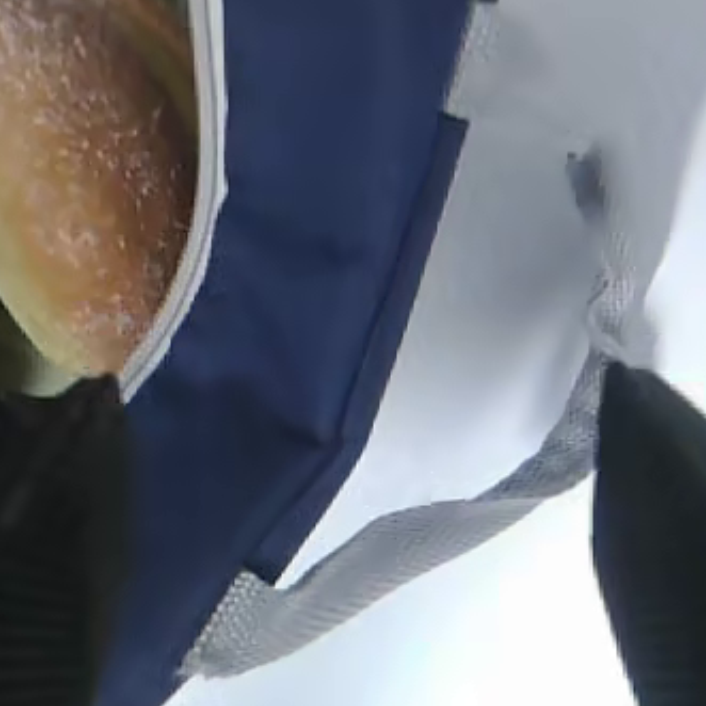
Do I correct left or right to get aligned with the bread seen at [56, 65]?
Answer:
left
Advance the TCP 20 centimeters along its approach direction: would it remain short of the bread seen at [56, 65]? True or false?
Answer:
false
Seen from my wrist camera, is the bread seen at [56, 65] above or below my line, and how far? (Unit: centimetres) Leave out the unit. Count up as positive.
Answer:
1.4
